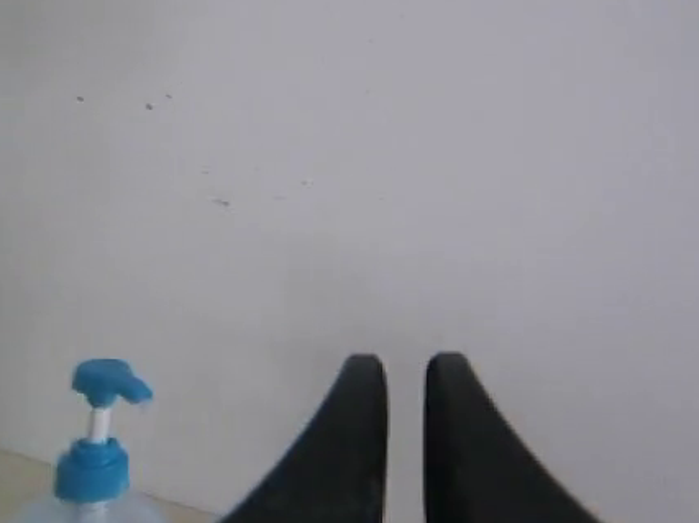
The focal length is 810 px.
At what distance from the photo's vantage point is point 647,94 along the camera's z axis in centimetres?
60.8

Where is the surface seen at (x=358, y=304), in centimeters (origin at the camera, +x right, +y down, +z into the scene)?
(0.8, 3.8, 73.3)

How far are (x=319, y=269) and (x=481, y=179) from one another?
17.3cm

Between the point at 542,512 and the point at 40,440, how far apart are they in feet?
2.959

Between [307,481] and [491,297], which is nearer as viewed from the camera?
[307,481]

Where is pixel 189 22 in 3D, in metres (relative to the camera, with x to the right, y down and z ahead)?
(-0.147, -0.221, 0.746)

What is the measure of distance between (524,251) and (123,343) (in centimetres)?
41.5

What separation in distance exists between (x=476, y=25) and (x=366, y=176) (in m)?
0.161

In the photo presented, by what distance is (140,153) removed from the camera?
31.21 inches

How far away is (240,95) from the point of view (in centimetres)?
74.2

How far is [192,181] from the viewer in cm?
77.7

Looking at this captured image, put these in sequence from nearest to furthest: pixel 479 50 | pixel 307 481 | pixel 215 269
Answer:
1. pixel 307 481
2. pixel 479 50
3. pixel 215 269

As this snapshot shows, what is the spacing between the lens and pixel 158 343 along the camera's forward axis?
2.696 feet

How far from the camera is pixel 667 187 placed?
0.615 m

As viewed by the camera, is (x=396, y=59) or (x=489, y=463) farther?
(x=396, y=59)

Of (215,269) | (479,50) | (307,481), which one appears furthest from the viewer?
(215,269)

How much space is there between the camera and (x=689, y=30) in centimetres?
58.7

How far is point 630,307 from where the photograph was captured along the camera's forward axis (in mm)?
642

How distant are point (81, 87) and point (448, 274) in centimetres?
40.3

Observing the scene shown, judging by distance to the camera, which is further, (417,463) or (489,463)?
(417,463)

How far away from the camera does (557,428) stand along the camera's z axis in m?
0.685

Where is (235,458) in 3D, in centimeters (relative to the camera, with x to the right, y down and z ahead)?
(-10.8, 18.7, 81.0)

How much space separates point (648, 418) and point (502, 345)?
13.0cm
